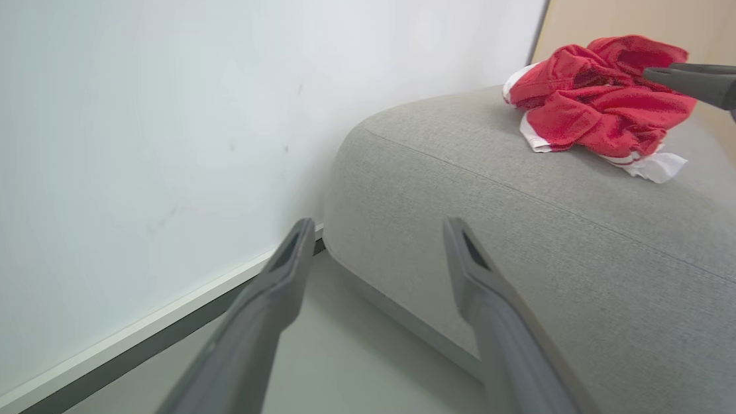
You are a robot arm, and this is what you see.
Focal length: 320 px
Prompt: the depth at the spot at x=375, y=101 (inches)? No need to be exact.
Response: I'd estimate 25in.

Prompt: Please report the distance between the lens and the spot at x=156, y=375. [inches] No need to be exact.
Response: About 15in.

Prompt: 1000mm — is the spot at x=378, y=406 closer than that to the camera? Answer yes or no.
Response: Yes

